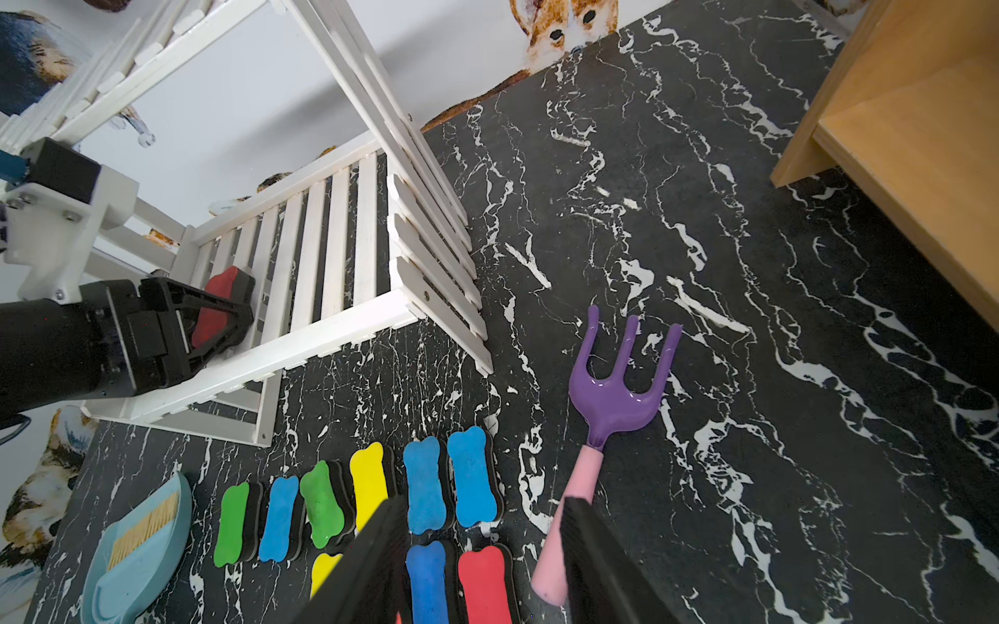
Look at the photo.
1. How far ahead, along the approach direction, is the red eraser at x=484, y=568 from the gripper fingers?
9.4 centimetres.
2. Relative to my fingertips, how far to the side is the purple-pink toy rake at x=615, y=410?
Right by 10.3 centimetres.
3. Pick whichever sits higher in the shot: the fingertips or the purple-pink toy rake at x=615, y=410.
The purple-pink toy rake at x=615, y=410.
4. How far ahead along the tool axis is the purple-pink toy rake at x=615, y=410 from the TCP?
15.8 centimetres.
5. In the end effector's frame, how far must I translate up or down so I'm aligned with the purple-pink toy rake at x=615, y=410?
Down by 10.0 centimetres.
